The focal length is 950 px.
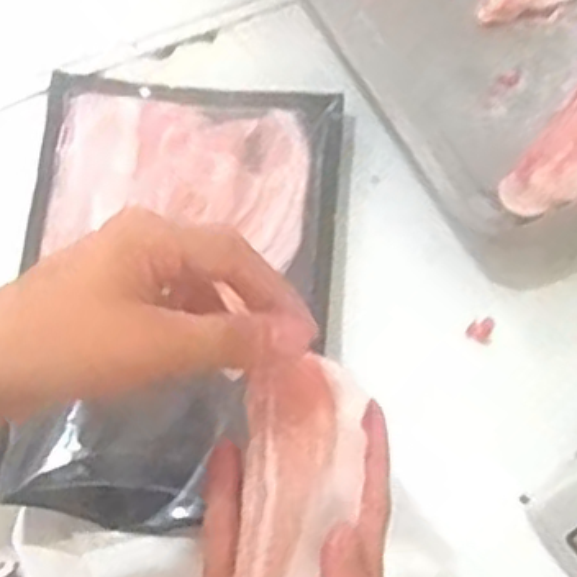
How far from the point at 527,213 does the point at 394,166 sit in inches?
3.64

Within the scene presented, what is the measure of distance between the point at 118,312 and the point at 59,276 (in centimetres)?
2.8

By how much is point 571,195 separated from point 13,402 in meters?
0.42

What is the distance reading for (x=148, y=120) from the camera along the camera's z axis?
631 millimetres

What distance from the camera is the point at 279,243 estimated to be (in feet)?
1.99

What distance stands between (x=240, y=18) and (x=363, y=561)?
437 mm

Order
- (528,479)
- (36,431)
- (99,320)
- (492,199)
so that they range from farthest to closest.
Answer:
(492,199), (528,479), (36,431), (99,320)

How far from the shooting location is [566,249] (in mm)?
637

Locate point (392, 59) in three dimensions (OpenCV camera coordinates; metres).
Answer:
(0.072, -0.159, 0.688)

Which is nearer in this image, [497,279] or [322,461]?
[322,461]

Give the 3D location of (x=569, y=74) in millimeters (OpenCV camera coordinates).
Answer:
(197, -150, 705)

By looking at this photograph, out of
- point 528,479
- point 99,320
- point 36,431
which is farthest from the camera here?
point 528,479

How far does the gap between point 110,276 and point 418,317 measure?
0.29 metres

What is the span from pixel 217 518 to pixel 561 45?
469 millimetres

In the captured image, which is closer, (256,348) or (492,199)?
(256,348)

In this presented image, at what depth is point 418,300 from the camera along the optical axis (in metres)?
0.62

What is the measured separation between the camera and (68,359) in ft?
1.17

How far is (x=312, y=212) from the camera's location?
0.62 metres

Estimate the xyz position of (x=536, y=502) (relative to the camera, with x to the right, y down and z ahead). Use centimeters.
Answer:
(14.6, 12.6, 56.5)

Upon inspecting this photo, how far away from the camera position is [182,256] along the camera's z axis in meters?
0.39

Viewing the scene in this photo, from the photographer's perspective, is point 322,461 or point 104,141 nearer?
point 322,461

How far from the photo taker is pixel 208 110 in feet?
2.12

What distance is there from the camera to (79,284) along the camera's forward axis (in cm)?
37.1
